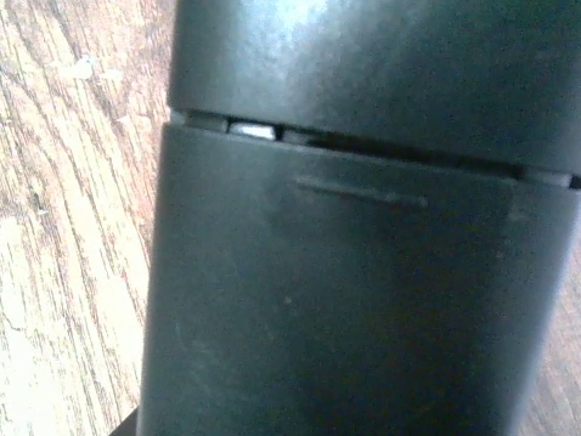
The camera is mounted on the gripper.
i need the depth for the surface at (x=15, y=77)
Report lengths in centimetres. About 22.0 centimetres
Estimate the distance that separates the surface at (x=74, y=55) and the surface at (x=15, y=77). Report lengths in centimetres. About 2.9 centimetres
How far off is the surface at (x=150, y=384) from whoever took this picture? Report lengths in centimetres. About 6.3 centimetres
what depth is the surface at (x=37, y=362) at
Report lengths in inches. About 7.0 inches
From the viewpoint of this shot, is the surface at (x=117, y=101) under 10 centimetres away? No
